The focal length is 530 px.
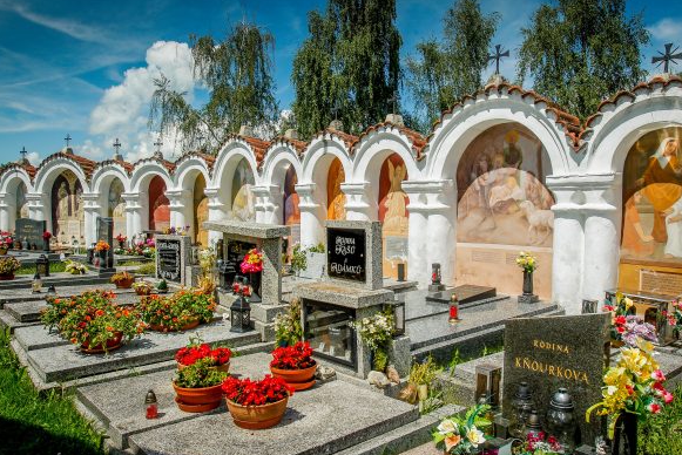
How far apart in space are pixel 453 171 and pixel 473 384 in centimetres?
815

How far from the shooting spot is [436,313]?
11.7 meters

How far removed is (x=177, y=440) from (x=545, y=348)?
4255mm

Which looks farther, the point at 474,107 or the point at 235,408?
the point at 474,107

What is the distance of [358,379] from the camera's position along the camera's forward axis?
803 cm

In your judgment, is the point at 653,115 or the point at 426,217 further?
the point at 426,217

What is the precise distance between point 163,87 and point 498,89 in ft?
69.0

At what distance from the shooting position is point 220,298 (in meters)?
12.6

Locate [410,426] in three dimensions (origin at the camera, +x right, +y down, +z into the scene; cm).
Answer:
(87, 248, 667)

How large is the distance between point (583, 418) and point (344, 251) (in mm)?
4495

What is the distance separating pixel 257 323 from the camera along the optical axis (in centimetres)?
1045

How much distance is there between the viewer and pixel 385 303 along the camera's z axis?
8.37 meters

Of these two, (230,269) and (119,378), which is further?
(230,269)

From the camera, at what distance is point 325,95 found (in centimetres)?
2705

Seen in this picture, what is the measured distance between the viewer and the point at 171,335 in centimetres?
1021

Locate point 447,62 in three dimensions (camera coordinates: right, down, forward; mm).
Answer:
(5462, -8427, 27096)

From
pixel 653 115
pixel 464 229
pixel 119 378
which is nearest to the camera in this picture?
pixel 119 378

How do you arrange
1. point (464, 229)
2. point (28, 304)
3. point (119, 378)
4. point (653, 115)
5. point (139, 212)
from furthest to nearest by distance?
point (139, 212) → point (464, 229) → point (28, 304) → point (653, 115) → point (119, 378)

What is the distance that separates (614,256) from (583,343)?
22.3ft

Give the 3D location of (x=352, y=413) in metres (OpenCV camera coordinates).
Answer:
(0.15, 2.34, 6.74)

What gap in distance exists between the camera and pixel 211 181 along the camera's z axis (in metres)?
21.7

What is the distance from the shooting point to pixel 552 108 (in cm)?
1220

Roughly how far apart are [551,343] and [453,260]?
909 centimetres
